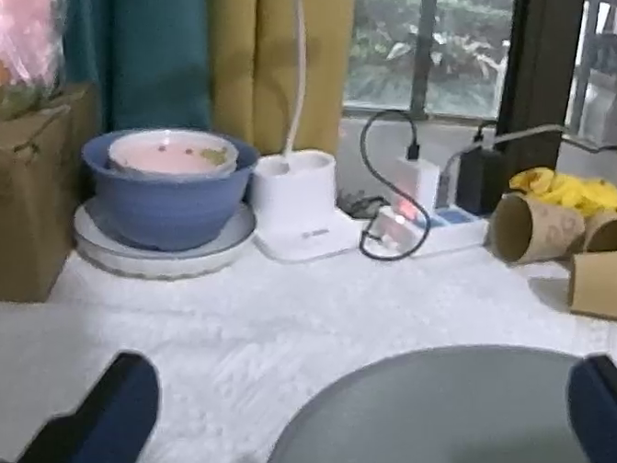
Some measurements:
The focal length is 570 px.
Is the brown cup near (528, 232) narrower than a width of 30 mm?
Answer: no
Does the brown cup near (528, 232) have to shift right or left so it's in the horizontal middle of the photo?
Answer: left
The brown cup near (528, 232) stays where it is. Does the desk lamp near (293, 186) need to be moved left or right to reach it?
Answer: right
